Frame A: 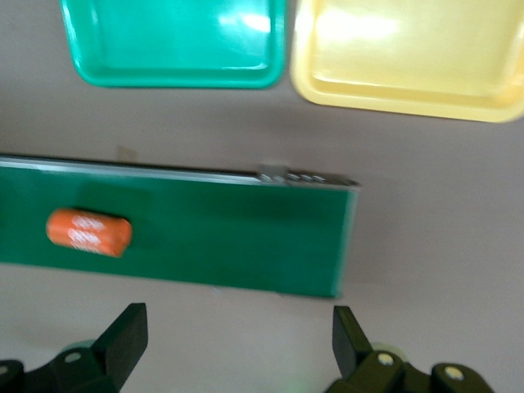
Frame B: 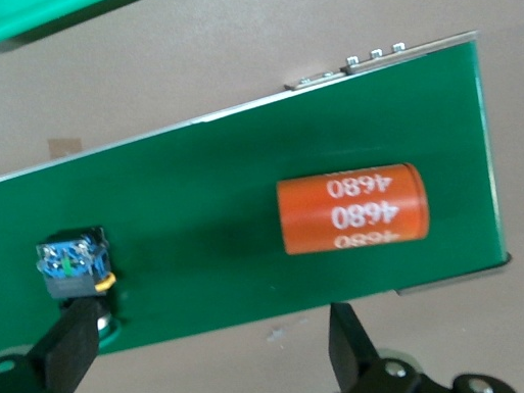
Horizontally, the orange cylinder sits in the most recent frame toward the right.
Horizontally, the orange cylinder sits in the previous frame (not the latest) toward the left.
